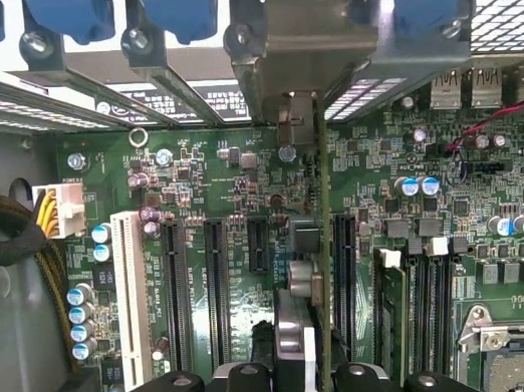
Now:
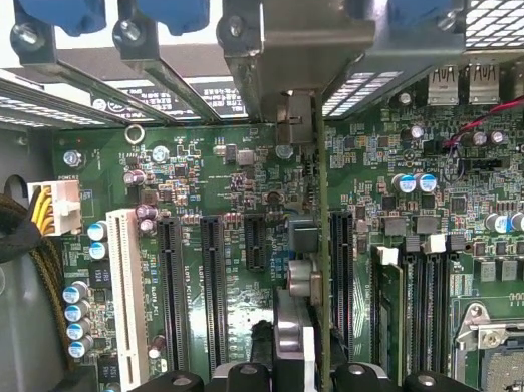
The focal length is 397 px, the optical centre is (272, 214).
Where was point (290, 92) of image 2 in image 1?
[292, 93]
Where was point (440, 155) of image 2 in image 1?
[442, 158]
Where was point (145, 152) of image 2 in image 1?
[148, 155]
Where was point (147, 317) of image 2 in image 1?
[150, 319]
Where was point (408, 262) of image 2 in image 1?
[410, 264]
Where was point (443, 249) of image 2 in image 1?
[445, 251]
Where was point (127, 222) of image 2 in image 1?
[131, 224]
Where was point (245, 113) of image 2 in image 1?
[248, 116]
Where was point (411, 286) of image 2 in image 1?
[413, 288]
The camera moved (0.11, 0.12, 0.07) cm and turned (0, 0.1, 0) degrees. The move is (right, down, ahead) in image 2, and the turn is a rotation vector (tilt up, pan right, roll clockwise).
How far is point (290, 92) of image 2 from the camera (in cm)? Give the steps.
Same point in image 1: (292, 93)
Lens distortion: small
With the camera's turn undone = (292, 93) rotated by (0, -0.1, 0) degrees = (291, 93)
Shift in x = 291 − 290 = 1 px, too small to triangulate
Estimated depth ≈ 11.8 cm
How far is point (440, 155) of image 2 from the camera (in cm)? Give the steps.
Same point in image 1: (442, 158)
Lens distortion: small
With the camera's turn undone = (442, 158) rotated by (0, -0.1, 0) degrees = (441, 158)
Shift in y = 158 − 155 = 3 px, too small to triangulate
Estimated depth ≈ 18.6 cm
